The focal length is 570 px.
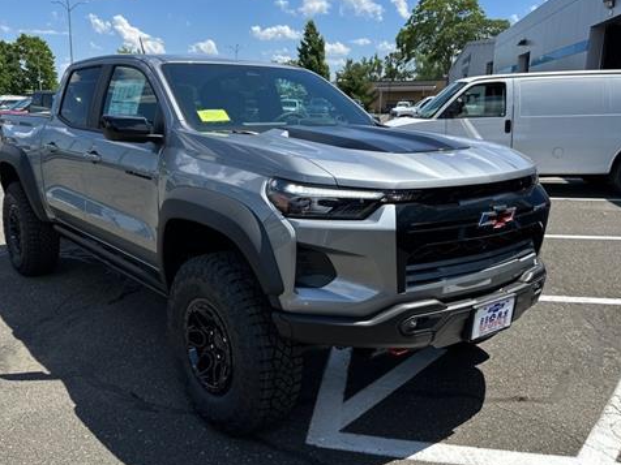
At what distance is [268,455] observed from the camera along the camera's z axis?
8.82 feet

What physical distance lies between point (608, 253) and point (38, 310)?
5614mm

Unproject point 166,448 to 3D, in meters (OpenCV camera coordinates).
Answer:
(-0.70, 1.05, 2.70)

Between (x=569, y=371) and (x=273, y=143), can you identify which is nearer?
(x=273, y=143)

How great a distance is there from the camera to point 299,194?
2.33 m

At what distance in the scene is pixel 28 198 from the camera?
492 cm

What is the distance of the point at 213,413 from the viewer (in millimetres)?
2787

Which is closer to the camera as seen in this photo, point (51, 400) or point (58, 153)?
point (51, 400)

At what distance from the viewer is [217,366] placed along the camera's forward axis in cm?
280

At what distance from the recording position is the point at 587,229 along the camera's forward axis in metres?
7.32

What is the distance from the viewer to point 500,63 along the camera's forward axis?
117 ft

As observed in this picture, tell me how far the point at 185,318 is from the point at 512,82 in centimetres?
829

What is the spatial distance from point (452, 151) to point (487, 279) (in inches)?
25.8

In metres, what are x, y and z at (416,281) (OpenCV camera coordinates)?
(0.44, 0.21, 2.39)

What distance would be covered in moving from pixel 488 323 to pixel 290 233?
1021 mm

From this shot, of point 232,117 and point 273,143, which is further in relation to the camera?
point 232,117

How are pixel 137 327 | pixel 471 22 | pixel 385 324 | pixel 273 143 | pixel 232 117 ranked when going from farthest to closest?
pixel 471 22 > pixel 137 327 > pixel 232 117 > pixel 273 143 > pixel 385 324

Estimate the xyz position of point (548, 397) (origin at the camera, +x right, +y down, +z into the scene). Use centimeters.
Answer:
(133, 93, 328)

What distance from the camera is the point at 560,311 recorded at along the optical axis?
455 centimetres

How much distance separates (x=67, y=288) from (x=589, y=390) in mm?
4105

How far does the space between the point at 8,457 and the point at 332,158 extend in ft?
6.75

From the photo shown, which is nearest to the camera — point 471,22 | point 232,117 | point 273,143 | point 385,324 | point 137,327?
point 385,324

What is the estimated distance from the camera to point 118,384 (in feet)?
10.8
